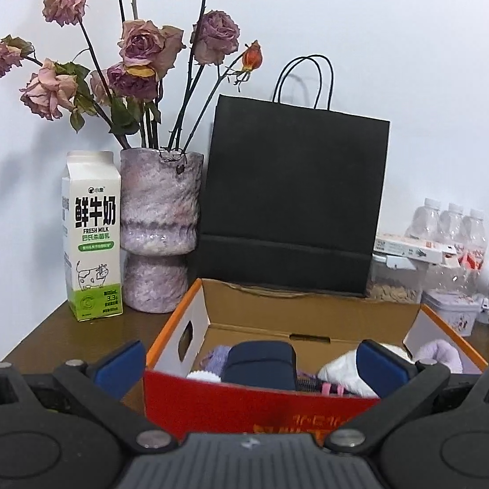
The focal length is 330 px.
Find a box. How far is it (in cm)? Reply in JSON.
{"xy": [323, 326], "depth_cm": 44.9}
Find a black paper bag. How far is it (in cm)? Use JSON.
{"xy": [291, 194], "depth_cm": 44.8}
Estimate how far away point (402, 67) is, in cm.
50.0
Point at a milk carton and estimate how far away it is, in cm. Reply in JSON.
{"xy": [92, 177], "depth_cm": 38.4}
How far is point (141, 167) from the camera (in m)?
0.412
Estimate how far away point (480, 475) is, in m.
0.039
